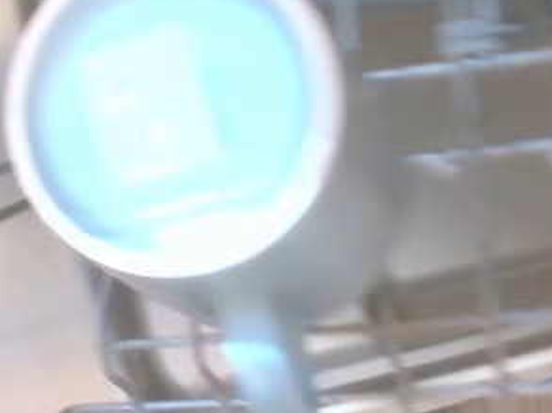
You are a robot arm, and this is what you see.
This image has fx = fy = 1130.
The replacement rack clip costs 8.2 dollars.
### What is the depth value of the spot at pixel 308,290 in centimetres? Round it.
28 cm.

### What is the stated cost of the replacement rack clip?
8.2 dollars

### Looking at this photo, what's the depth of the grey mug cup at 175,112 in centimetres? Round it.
26 cm.

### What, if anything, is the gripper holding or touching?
No gripper is clearly visible, so nothing can be seen being held or touched by one.

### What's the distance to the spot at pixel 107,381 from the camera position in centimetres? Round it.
48 cm.

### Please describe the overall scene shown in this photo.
The photo shows a blurry, brightly lit view of a pale cup or mug with a handle and a light blue interior. Around it is a rack of metal wires, with brownish and pale surfaces visible beyond.

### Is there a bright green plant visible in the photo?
No, there is no green plant visible in the photo.

